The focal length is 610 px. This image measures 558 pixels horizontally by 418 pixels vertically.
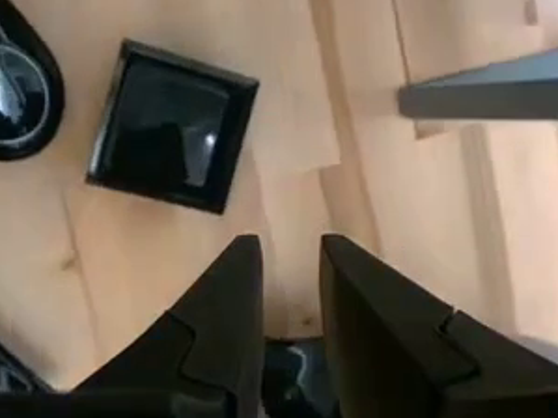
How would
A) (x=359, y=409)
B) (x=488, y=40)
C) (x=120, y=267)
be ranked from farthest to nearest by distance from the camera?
(x=488, y=40) > (x=120, y=267) > (x=359, y=409)

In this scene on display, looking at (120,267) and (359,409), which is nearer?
(359,409)

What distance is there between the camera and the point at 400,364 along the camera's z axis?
7.0 cm

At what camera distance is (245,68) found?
0.277 meters

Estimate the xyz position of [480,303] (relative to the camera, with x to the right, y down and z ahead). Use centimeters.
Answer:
(11.0, 5.1, 34.4)

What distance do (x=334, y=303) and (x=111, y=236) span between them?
0.191 m

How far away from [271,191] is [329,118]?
0.150 feet

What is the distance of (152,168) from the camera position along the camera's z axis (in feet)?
0.866

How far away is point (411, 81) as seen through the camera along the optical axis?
0.308m

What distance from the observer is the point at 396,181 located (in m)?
0.314

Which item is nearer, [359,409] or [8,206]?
[359,409]

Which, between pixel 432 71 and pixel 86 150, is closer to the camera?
pixel 86 150

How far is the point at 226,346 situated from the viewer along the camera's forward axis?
0.221ft

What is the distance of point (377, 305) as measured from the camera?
7.9 cm

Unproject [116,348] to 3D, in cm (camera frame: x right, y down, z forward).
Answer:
(-7.4, 6.3, 27.7)

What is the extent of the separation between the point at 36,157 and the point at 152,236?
61 millimetres

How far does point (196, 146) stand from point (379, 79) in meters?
0.100

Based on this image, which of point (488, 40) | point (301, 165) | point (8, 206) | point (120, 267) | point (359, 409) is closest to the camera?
point (359, 409)

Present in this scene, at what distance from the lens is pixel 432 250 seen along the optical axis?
1.077 feet

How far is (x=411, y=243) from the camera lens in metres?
0.323

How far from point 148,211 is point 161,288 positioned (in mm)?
36

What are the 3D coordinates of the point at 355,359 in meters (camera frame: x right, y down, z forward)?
(0.011, 0.021, 0.088)

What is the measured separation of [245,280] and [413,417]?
29mm
